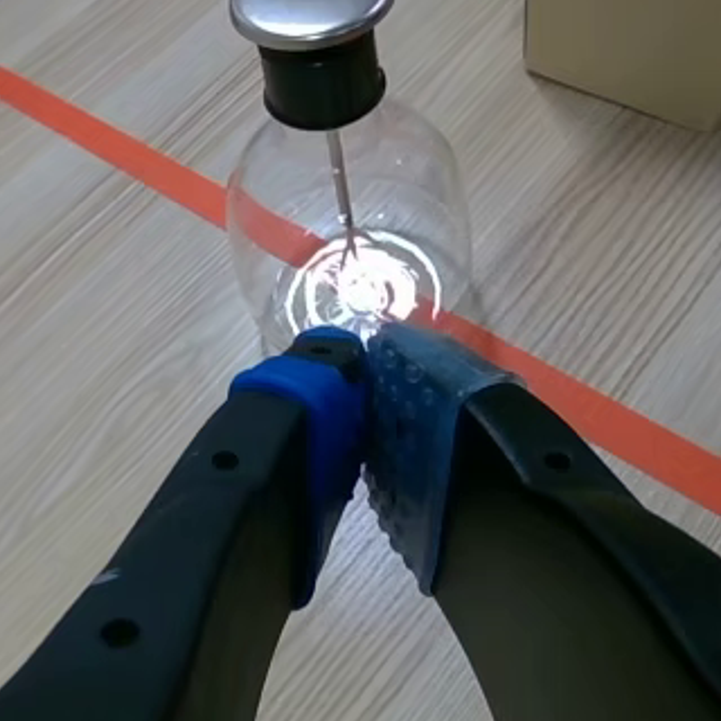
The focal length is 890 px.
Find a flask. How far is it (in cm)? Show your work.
Location: (345, 197)
Opposite edges: (242, 156), (433, 127)
Size in the image = √((433 - 242)² + (156 - 127)²) = 193 px
Physical size ≈ 6.9 cm
Depth = focal length × physical size / size in the image = 890 × 6.9 / 193 = 31.8 cm
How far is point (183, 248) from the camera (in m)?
0.419
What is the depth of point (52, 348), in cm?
40.1
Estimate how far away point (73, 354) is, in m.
0.396
